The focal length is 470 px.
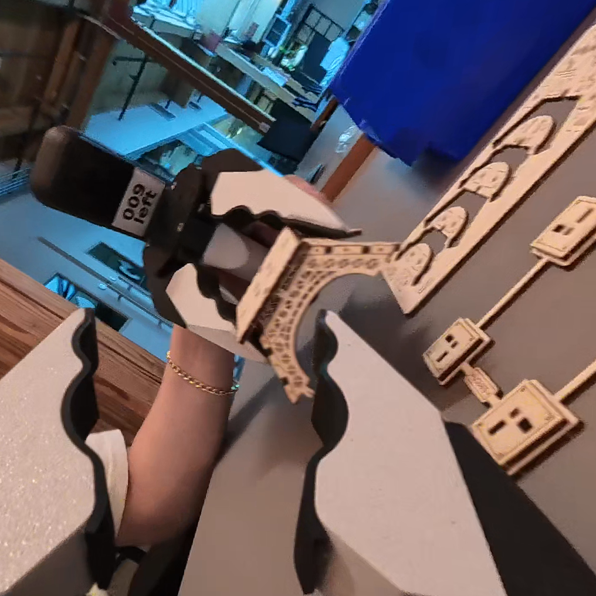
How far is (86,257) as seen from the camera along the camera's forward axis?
4.57m

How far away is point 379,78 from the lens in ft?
1.10

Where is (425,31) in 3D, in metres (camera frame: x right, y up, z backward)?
(0.070, 0.158, -0.329)

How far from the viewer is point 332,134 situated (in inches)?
47.53

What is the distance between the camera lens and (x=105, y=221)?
28.9 cm

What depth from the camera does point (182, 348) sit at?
14.88 inches

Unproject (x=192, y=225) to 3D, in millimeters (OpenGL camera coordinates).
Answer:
(-66, 43, -282)

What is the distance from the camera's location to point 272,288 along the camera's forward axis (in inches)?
7.47

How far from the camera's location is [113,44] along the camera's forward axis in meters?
4.89

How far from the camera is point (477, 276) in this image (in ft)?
0.80

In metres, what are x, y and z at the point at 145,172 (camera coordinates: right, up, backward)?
(-0.101, 0.079, -0.300)

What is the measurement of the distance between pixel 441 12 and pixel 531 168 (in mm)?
129

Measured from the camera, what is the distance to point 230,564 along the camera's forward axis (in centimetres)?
25.8

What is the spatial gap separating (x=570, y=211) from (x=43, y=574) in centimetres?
21.1
